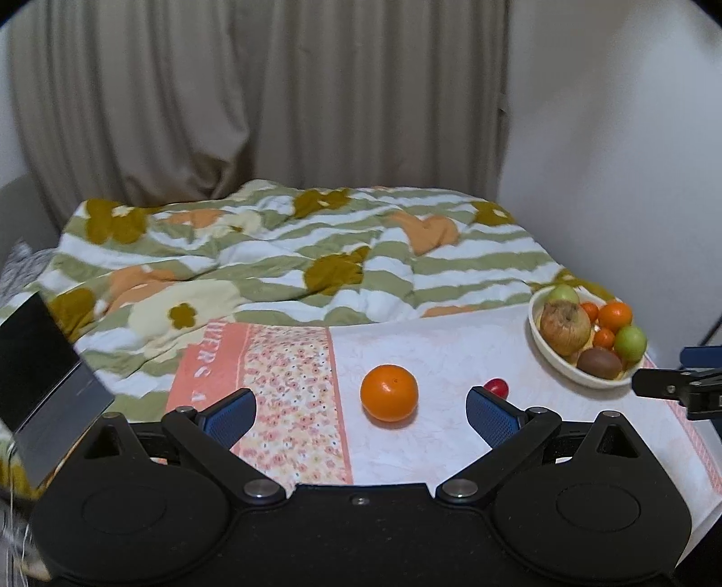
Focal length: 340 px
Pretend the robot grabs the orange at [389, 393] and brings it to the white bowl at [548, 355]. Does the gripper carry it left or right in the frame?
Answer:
right
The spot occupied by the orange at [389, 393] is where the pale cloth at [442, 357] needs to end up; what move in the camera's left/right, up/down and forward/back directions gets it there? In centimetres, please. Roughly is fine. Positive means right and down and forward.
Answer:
[-7, 2, -9]
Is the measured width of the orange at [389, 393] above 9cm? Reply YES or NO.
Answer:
NO
